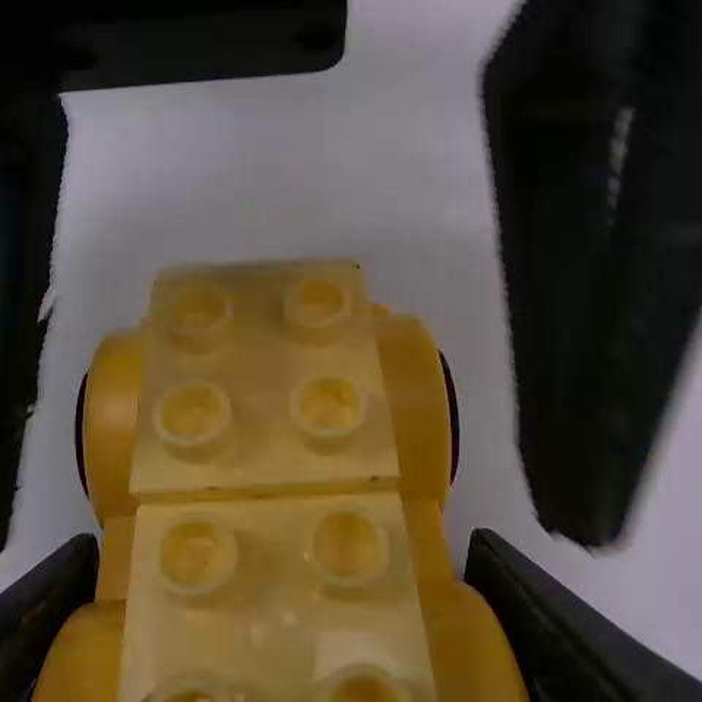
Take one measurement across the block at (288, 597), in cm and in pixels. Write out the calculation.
Real size ≈ 2.9 cm
Endpoints: (129, 597), (417, 597)
Size in the image = 417 - 129 = 288 px
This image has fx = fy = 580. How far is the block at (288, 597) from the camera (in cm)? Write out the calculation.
Depth = focal length × real size / size in the image = 580 × 2.9 / 288 = 5.8 cm
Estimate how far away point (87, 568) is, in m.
0.08
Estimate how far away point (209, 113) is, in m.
0.19
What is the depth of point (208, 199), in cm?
16.2
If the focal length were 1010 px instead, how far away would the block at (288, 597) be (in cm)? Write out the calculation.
Depth = focal length × real size / size in the image = 1010 × 2.9 / 288 = 10.2 cm
